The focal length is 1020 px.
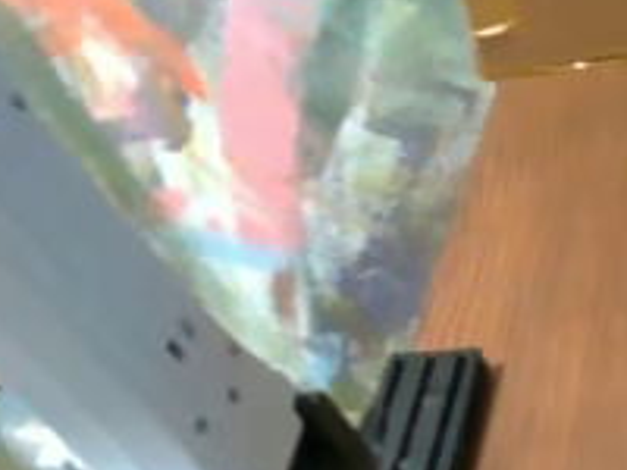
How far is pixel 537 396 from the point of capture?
0.59m

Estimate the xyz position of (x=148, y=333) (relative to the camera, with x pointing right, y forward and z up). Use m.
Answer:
(-0.050, 0.350, -0.032)

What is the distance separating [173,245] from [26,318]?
0.88m

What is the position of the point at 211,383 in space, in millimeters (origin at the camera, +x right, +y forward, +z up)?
(-33, 368, -52)

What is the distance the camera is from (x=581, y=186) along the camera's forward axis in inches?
28.75

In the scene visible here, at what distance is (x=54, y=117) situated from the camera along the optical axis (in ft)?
3.65

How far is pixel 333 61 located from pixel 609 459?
0.54m

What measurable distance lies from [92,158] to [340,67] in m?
0.30

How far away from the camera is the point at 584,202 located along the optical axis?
2.347 ft

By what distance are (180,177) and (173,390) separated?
782 mm

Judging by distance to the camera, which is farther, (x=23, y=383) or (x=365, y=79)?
(x=365, y=79)

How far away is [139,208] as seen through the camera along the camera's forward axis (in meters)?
1.17

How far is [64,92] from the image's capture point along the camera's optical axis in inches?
42.78

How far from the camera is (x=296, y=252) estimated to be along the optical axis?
1148mm

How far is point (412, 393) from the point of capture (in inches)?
23.78

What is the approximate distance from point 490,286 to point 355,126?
36.1 centimetres

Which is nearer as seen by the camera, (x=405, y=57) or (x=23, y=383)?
(x=23, y=383)

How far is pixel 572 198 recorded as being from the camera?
725mm

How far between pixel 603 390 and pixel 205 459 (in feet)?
0.96

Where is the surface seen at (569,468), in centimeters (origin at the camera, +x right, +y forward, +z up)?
(13.8, 53.8, -12.8)

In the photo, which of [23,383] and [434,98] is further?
[434,98]
